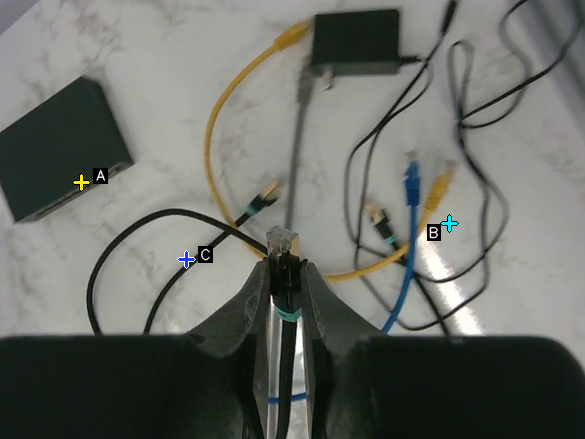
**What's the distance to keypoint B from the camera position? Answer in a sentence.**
Keypoint B is at a depth of 30.8 cm.

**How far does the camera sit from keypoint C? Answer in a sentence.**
Judging by eye, keypoint C is 37.6 cm from the camera.

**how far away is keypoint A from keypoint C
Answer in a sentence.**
The vector from keypoint C to keypoint A has a length of 13.7 cm.

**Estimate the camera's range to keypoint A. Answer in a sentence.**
The range from the camera to keypoint A is 37.3 cm.

